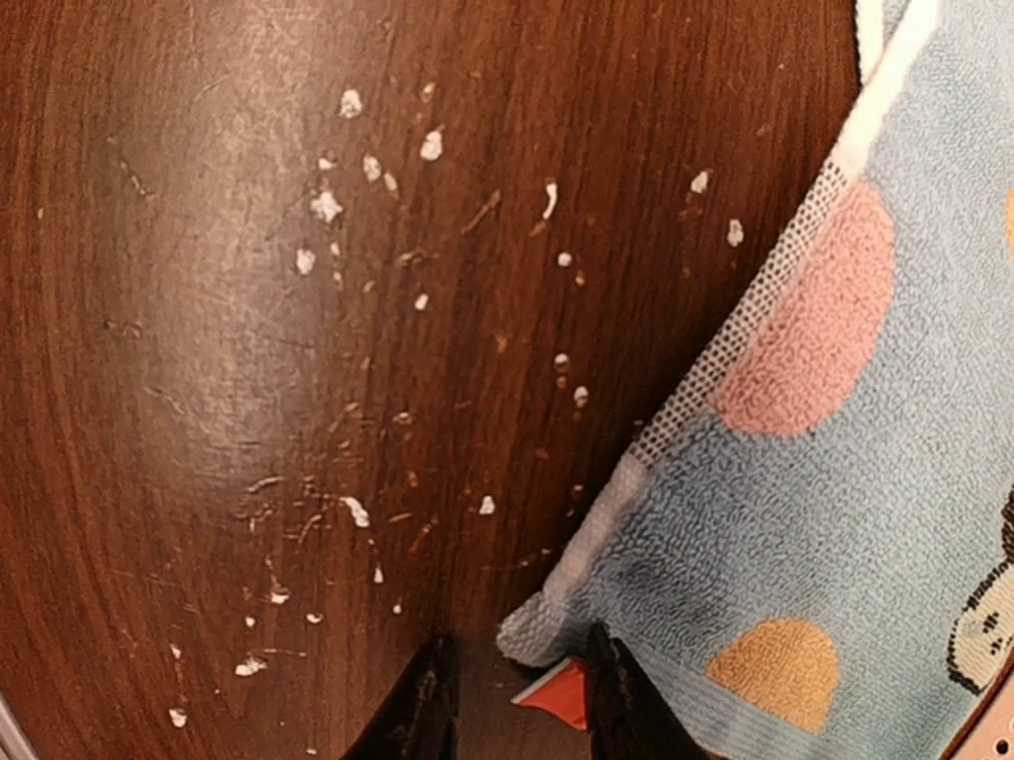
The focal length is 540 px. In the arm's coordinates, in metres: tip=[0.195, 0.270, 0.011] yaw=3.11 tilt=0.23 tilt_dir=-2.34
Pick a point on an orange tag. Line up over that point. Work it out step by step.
Orange tag: pixel (558, 692)
Going straight down, the gripper lands at: (521, 658)
Gap right in the picture ≈ 0.007 m
Gap up in the picture ≈ -0.010 m
Picture right, in the arm's axes = (cos(yaw), sin(yaw)) = (cos(3.11), sin(3.11)) = (-1.000, 0.032)
Picture up, in the arm's axes = (-sin(yaw), cos(yaw)) = (-0.032, -1.000)
Move = gap right × picture right + gap up × picture up = 0.007 × (-1.000, 0.032) + (-0.010) × (-0.032, -1.000) = (-0.007, 0.010) m
New position = tip + move = (0.195, 0.270) + (-0.007, 0.010) = (0.188, 0.280) m
Length of the move = √((-0.007)² + 0.010²) = 0.012 m
Already lined up (within 0.02 m)? 0.012 < 0.02, so yes
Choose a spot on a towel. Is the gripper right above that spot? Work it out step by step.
Towel: pixel (794, 550)
Going straight down, the gripper lands at: (521, 658)
Gap right in the picture ≈ 0.059 m
Gap up in the picture ≈ 0.015 m
Picture right, in the arm's axes = (cos(yaw), sin(yaw)) = (cos(3.11), sin(3.11)) = (-1.000, 0.032)
Picture up, in the arm's axes = (-sin(yaw), cos(yaw)) = (-0.032, -1.000)
Move = gap right × picture right + gap up × picture up = 0.059 × (-1.000, 0.032) + 0.015 × (-0.032, -1.000) = (-0.059, -0.013) m
New position = tip + move = (0.195, 0.270) + (-0.059, -0.013) = (0.136, 0.257) m
Length of the move = √((-0.059)² + (-0.013)²) = 0.060 m
Lined up (within 0.02 m)? 0.060 ≥ 0.02, so no
